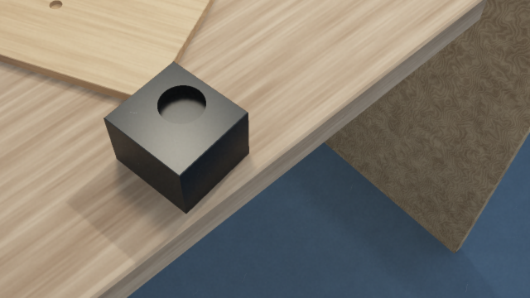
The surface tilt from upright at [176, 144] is 90°.
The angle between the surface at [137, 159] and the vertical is 0°.
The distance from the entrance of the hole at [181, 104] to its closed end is 0.009 m.
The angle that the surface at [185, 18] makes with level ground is 0°.
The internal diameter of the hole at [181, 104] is 0.029 m.
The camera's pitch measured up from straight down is 34°.
